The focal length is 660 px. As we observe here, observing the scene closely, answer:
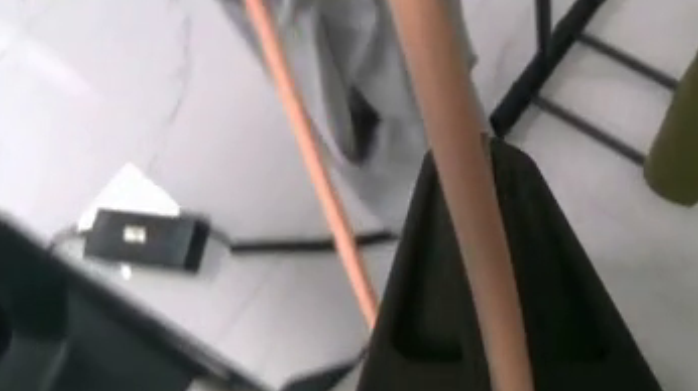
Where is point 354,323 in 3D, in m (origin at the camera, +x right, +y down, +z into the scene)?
(0.011, 0.214, 1.099)

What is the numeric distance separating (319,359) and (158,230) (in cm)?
37.2

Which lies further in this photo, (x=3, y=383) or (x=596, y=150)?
(x=596, y=150)

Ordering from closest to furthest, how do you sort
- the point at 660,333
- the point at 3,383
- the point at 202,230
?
the point at 3,383 → the point at 660,333 → the point at 202,230

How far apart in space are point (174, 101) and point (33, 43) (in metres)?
0.386

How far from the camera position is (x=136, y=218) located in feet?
3.990

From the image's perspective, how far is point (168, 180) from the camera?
1.259 meters

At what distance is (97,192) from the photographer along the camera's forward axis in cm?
129.0

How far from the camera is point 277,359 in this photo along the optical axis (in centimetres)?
111.6

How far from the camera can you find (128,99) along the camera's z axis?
52.45 inches

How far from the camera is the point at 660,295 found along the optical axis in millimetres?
970

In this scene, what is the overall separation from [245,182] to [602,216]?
63.3 centimetres

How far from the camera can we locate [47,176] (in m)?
1.325

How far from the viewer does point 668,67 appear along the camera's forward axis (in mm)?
1068

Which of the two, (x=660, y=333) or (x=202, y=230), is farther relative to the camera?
(x=202, y=230)

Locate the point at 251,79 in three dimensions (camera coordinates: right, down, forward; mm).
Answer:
(-185, -224, 1270)

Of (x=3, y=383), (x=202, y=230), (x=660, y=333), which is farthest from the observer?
(x=202, y=230)

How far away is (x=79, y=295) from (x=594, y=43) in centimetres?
96.2

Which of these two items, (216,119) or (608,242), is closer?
(608,242)

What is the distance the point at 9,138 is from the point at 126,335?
112.4 cm

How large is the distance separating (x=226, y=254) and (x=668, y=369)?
75.8cm

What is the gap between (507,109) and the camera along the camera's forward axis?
1.097m

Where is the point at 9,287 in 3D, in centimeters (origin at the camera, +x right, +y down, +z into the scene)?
(-21.7, 5.9, 44.2)
